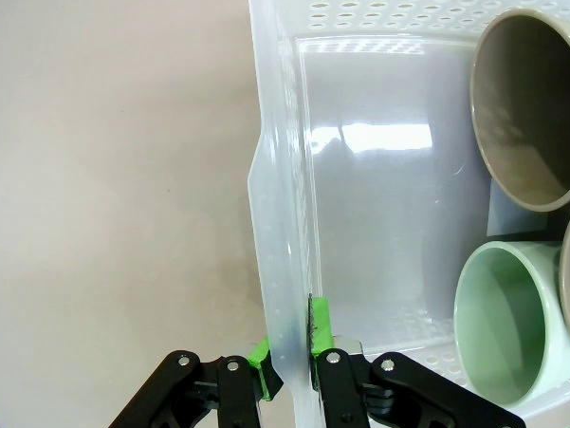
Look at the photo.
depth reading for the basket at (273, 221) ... 10.5 cm
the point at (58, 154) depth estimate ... 18.2 cm
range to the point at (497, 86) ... 14.5 cm
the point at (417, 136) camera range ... 17.0 cm
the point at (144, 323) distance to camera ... 21.1 cm
